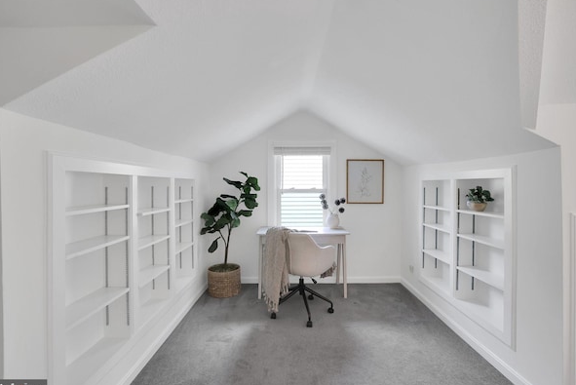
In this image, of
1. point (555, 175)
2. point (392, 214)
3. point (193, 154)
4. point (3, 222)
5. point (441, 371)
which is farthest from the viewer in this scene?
point (392, 214)

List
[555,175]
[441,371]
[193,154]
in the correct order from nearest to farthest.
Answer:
1. [555,175]
2. [441,371]
3. [193,154]

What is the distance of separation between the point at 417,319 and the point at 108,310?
282 centimetres

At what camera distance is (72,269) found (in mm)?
1771

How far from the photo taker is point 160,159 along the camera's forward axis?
2.42 metres

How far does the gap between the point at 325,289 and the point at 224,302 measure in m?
1.31

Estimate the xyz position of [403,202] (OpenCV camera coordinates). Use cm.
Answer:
(166, 14, 391)

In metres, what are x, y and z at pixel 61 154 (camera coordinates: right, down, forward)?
(-1.07, -0.18, 1.32)

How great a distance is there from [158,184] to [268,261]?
1.34 m

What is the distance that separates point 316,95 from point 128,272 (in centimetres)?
249

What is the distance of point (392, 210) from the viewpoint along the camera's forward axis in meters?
4.00

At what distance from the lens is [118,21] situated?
3.44ft

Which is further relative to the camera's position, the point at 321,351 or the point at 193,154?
the point at 193,154

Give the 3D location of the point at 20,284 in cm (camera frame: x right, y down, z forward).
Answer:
(-110, 38, 115)

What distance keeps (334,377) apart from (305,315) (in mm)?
976

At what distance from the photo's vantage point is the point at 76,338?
1.77 m

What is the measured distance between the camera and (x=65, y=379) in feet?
4.50

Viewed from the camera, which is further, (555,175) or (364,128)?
(364,128)

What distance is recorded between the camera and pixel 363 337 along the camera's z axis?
2509 millimetres

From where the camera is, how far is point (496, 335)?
2.06 m

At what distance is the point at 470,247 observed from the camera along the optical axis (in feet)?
8.89

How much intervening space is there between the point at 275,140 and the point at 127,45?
2919 millimetres

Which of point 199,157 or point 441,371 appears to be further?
point 199,157
